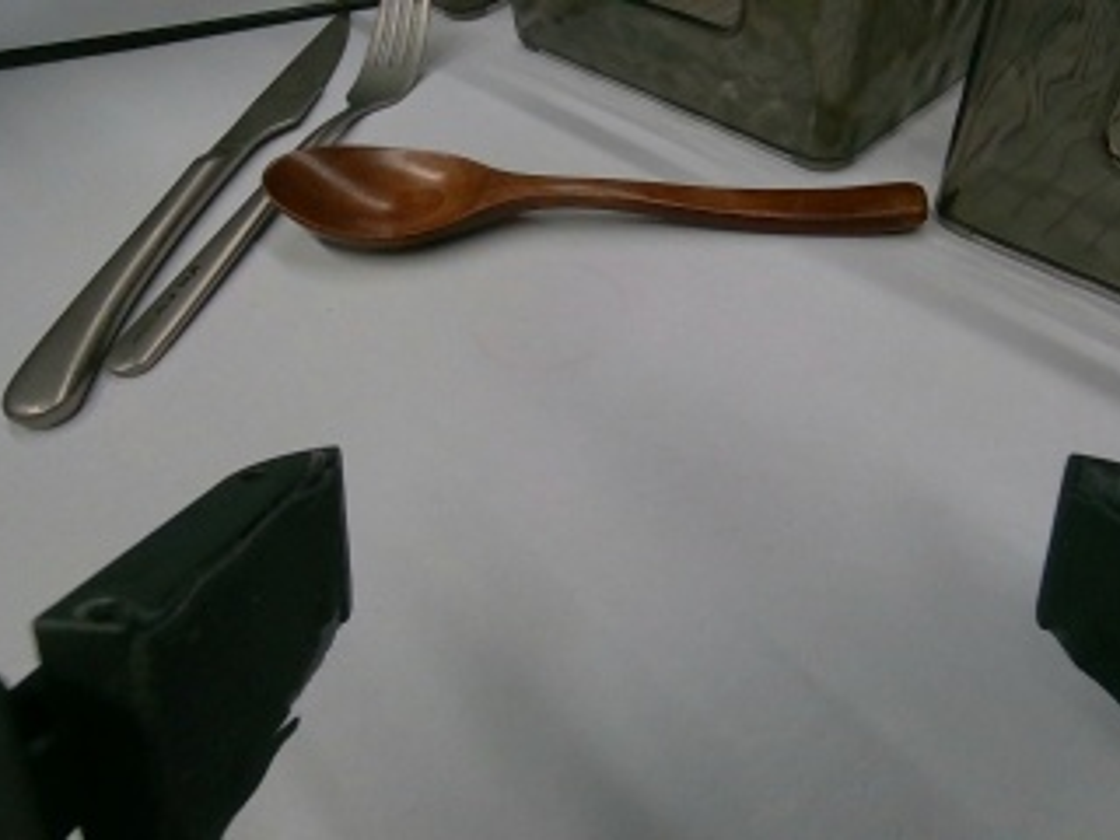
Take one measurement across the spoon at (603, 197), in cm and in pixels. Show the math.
True span: about 17.7 cm
Edges: (271, 197), (925, 197)
Span in the image = 925 - 271 = 654 px
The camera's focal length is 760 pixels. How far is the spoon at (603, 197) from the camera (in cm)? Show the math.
Depth = focal length * true span / span in the image = 760 * 17.7 / 654 = 20.6 cm
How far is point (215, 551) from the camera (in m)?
0.06
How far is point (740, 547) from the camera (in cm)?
14.6
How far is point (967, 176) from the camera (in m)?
0.19
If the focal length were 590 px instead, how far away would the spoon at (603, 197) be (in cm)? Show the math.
Depth = focal length * true span / span in the image = 590 * 17.7 / 654 = 16.0 cm
